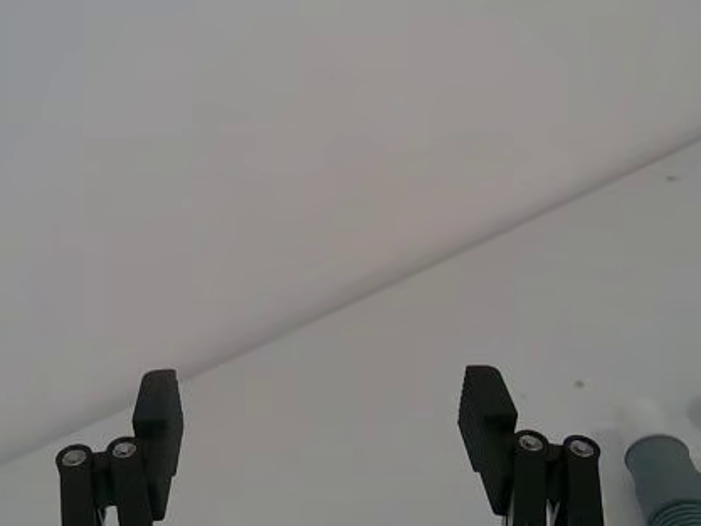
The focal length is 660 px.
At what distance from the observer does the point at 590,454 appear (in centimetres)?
13.8

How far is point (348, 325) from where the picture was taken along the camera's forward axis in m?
0.45

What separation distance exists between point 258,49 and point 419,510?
0.26m

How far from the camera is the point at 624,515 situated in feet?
0.94

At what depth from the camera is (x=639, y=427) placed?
0.33 metres

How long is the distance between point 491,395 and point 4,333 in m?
0.30

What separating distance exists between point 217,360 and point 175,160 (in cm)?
13.9

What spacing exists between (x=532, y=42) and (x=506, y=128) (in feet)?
0.19

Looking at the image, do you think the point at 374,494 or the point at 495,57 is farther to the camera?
the point at 495,57

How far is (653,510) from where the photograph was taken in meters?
0.27

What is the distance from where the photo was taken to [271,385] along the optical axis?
1.325 ft

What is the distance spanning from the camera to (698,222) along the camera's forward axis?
0.50 meters

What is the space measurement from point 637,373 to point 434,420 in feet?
0.38

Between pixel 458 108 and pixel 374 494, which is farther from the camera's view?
pixel 458 108

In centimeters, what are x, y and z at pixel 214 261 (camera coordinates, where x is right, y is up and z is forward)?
(-8.3, 0.1, 39.9)

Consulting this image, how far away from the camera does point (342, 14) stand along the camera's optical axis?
1.278ft

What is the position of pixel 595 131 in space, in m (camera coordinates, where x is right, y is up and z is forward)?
(0.186, 0.099, 0.527)

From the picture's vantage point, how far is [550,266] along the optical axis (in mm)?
475

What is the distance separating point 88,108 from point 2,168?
0.05 m

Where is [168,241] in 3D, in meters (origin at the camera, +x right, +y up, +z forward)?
(-0.105, 0.013, 0.378)
